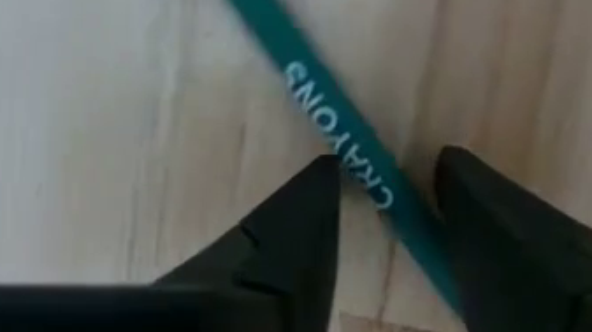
Please say whether the green pencil lies to the right of the robot's hand.
no
What's the z-distance of the green pencil from the camera? Use a full sentence.
The estimated depth of the green pencil from the camera is 9.7 cm.
